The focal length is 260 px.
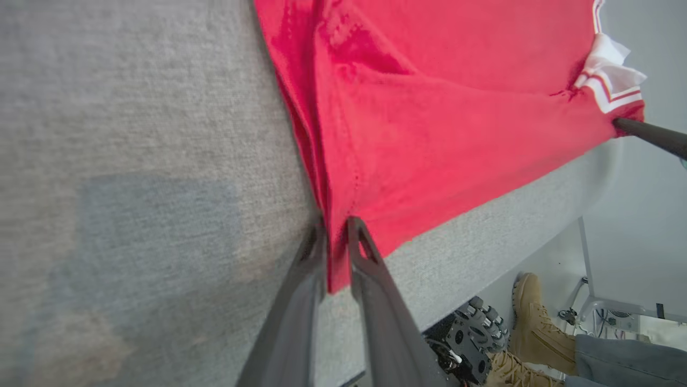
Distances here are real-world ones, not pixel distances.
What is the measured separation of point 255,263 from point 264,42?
8.1 centimetres

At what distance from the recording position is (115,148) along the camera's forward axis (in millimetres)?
74

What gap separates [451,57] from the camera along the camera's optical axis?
0.488ft

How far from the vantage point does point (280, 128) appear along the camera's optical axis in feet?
0.33

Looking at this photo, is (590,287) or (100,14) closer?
(100,14)

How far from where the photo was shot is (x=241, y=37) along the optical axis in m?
0.09

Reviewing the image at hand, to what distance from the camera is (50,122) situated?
0.07m

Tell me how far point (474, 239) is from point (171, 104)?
181mm

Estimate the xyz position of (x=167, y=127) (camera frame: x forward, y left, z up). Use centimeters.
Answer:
(8.1, 5.4, 1.8)

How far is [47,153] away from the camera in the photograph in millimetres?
66

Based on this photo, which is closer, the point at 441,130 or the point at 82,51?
the point at 82,51

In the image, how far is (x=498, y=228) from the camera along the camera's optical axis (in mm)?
193

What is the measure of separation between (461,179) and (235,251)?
0.12 m

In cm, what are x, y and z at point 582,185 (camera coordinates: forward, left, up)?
(29.6, -27.3, 0.1)

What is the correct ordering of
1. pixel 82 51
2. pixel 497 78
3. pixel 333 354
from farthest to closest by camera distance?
pixel 497 78
pixel 333 354
pixel 82 51

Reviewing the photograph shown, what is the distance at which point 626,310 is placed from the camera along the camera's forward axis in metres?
1.06

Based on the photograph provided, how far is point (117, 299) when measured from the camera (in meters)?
0.07

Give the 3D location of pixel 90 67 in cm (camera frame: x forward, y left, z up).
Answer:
(7.0, 7.0, 3.3)

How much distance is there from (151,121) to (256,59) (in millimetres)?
41

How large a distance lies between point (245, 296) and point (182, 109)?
67mm

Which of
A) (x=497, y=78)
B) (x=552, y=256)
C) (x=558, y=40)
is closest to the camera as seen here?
(x=497, y=78)

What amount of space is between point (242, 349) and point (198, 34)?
0.11m
